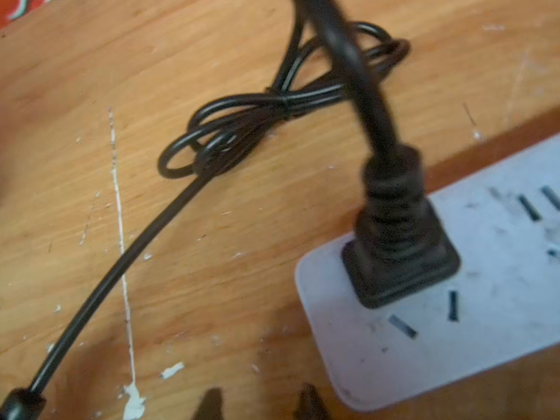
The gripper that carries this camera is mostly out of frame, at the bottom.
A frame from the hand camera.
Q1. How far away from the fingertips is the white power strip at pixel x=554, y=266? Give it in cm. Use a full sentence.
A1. Distance from the claw tips to the white power strip is estimated at 8.5 centimeters.

